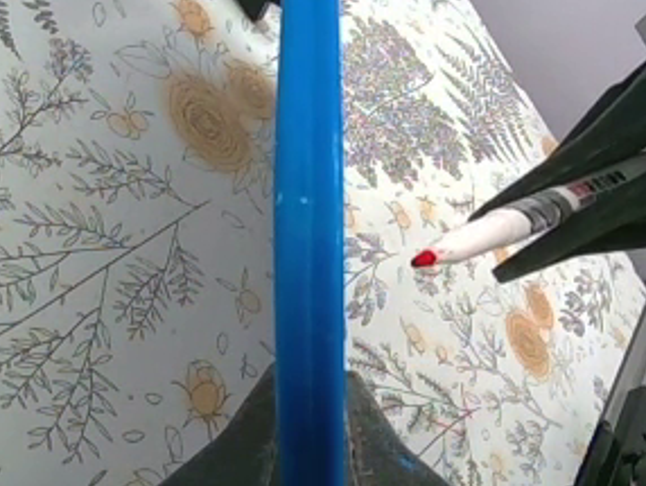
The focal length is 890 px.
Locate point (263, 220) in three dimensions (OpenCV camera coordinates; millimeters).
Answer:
(-23, -9, 347)

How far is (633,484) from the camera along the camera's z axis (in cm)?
46.7

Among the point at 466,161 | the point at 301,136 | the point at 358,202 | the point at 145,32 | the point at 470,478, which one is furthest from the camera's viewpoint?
the point at 466,161

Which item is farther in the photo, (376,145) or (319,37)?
(376,145)

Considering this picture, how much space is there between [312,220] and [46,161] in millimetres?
215

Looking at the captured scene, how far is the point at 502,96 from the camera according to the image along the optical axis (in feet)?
2.05

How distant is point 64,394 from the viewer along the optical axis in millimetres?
242

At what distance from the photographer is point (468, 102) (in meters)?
0.57

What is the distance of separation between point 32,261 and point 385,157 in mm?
231

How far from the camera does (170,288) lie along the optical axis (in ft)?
0.96

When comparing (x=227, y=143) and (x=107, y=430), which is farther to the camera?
(x=227, y=143)

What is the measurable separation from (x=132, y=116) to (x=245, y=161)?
0.05 metres

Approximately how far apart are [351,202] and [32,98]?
16.1 cm

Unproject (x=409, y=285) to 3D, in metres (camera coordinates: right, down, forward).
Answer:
(0.040, 0.020, 0.409)

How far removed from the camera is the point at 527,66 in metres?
0.71

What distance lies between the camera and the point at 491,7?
704 mm

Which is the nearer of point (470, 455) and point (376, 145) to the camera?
point (470, 455)

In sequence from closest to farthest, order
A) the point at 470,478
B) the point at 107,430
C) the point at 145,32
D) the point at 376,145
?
the point at 107,430 < the point at 145,32 < the point at 470,478 < the point at 376,145

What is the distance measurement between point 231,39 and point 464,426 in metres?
0.20

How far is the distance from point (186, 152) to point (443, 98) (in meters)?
0.25

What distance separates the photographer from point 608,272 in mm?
619

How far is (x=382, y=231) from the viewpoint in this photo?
41.3 cm

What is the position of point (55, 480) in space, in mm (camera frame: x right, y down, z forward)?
(-70, 62, 227)
